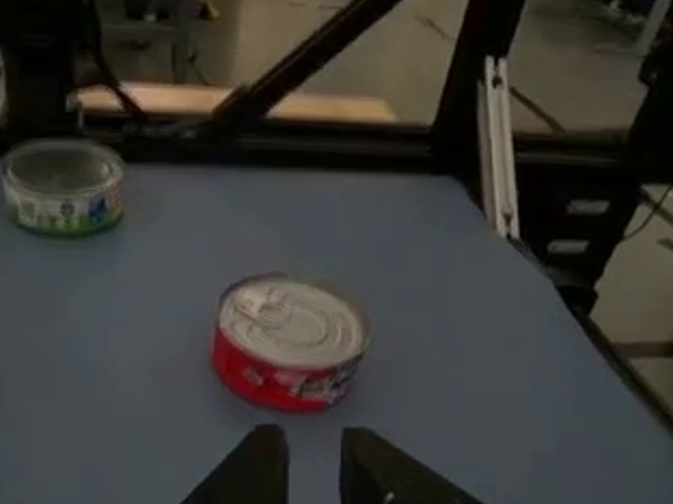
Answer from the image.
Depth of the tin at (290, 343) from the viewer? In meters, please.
Roughly 0.362 m.

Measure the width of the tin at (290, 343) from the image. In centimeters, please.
Roughly 7.6 cm.

